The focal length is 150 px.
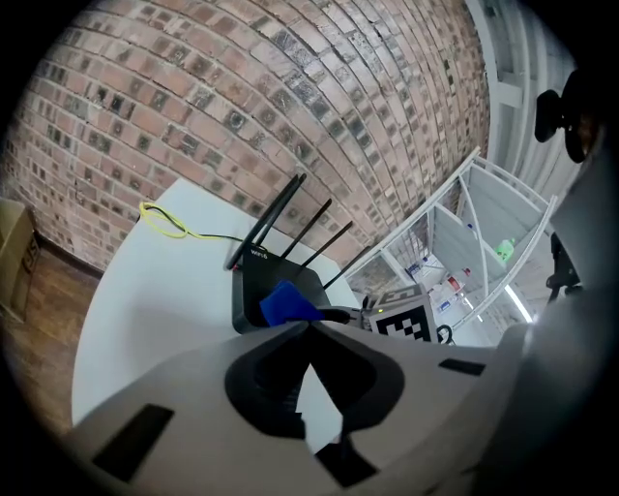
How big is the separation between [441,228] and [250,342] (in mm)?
1260

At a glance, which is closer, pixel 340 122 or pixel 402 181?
pixel 340 122

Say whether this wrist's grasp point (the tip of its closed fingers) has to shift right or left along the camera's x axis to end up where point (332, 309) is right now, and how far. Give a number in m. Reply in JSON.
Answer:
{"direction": "right", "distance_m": 0.031}

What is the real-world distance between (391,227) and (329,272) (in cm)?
50.4

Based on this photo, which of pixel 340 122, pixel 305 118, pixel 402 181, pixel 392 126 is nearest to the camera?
pixel 305 118

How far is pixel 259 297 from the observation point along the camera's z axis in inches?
9.13

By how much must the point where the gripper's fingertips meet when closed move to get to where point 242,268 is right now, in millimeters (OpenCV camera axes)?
(-129, -12, 139)

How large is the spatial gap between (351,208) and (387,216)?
275mm

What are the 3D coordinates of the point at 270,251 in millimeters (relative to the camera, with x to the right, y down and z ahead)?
(-121, 17, 446)

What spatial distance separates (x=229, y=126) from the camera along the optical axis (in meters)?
0.293

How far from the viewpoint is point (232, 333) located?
196mm

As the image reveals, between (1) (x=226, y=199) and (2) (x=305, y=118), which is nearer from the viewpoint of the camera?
(2) (x=305, y=118)

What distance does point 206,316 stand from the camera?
0.183 meters

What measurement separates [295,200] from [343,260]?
0.529 meters

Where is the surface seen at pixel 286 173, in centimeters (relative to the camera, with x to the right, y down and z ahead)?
(-7.2, -23.2, 43.9)

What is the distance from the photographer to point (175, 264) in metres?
0.191

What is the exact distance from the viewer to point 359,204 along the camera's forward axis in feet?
2.060

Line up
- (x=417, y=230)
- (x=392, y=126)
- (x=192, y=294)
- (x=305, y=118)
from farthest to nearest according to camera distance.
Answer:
1. (x=417, y=230)
2. (x=392, y=126)
3. (x=305, y=118)
4. (x=192, y=294)

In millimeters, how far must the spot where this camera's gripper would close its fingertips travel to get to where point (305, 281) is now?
269

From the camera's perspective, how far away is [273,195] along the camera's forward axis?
474mm

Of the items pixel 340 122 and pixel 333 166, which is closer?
pixel 340 122

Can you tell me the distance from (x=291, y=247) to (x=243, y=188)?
0.251 meters

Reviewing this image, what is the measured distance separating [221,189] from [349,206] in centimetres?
50.3

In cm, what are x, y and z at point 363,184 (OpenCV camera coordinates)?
(22.4, -25.5, 56.1)

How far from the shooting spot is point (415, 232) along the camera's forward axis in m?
0.997

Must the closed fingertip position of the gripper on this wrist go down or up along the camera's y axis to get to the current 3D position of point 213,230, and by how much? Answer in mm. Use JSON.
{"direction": "up", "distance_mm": 91}

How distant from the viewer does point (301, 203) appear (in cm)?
53.3
